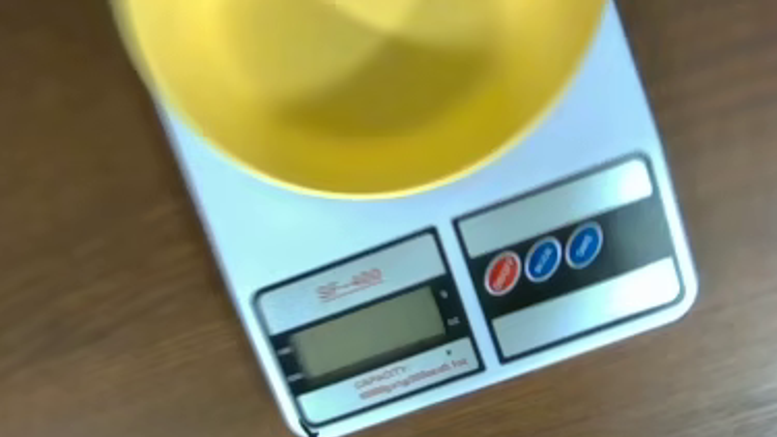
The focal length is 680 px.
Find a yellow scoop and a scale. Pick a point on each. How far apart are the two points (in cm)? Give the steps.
Yellow scoop: pixel (361, 7), depth ≈ 20.6 cm
Scale: pixel (421, 295), depth ≈ 23.4 cm
Gap across the image ≈ 9.3 cm
Depth gap = 23.4 - 20.6 = 2.8 cm
Distance = √(gap across the image² + depth gap²) = √(9.3² + 2.8²) = 9.7 cm
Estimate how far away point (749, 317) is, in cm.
24.7
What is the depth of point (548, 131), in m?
0.223
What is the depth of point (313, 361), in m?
0.239
